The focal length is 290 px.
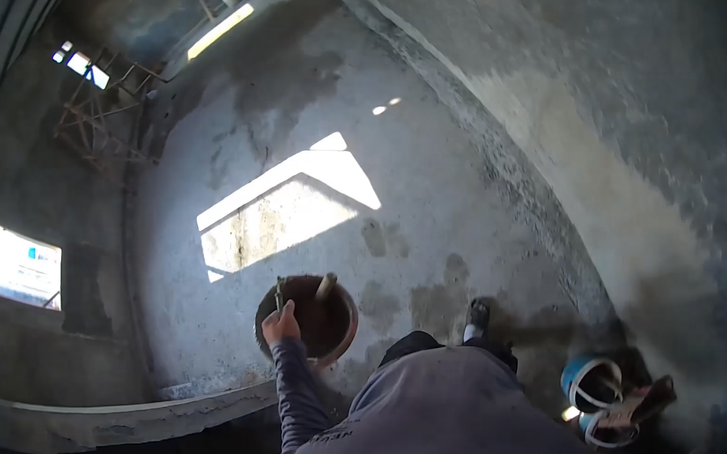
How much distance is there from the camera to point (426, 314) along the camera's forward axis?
1.51 metres

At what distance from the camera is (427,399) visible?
12.28 inches

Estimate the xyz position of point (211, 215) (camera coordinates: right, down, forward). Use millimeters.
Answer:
(-1307, -90, 2205)

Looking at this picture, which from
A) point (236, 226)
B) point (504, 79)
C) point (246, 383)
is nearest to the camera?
point (504, 79)

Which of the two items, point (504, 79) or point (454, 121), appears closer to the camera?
point (504, 79)

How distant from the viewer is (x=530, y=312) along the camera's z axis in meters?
1.28

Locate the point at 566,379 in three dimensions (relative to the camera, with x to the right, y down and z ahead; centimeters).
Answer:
(104.3, 80.6, 103.4)

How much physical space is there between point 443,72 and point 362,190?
1.03 meters

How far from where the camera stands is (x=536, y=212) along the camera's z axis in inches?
54.53

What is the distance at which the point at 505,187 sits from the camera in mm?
1500

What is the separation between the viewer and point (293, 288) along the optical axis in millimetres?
802

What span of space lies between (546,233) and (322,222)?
4.540 feet

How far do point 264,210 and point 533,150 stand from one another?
6.098ft

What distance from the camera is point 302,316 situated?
845 mm

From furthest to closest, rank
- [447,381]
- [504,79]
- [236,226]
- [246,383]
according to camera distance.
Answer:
[236,226]
[246,383]
[504,79]
[447,381]

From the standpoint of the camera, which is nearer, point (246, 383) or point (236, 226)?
point (246, 383)

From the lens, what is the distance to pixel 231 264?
6.768 ft

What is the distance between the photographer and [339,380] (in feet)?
5.09

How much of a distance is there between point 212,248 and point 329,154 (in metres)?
1.28

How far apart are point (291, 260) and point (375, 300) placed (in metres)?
0.63

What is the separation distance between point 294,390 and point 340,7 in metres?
3.03

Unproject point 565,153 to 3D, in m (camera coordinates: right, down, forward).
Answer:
(0.900, -0.314, 0.998)
